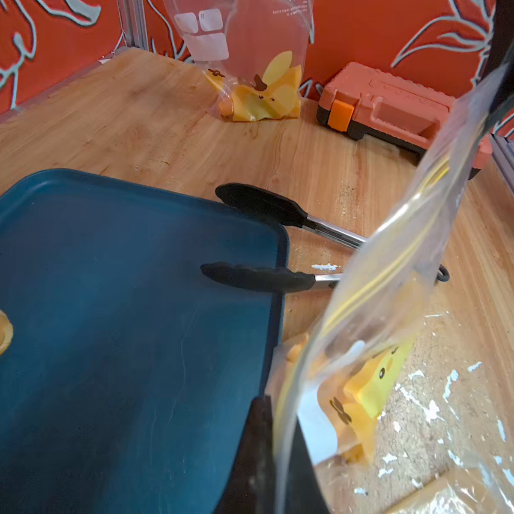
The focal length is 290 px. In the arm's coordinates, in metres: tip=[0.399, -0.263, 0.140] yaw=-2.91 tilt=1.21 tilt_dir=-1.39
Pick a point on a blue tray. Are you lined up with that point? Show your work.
Blue tray: pixel (107, 409)
Spot straight below the gripper: (251, 466)
Gap right in the image ≈ -0.093 m
Gap up in the image ≈ 0.026 m
Image right, in the arm's axes = (cos(yaw), sin(yaw)) = (cos(-2.91), sin(-2.91)) = (-0.973, -0.230)
Image up, in the arm's axes = (-sin(yaw), cos(yaw)) = (0.230, -0.973)
Move = gap right × image right + gap up × image up = -0.093 × (-0.973, -0.230) + 0.026 × (0.230, -0.973) = (0.096, -0.004) m
Target = tip + move = (0.399, -0.263) + (0.096, -0.004) = (0.495, -0.267) m
Distance to move = √(0.096² + (-0.004)²) = 0.096 m
Lined up (within 0.02 m)? 0.096 ≥ 0.02, so no
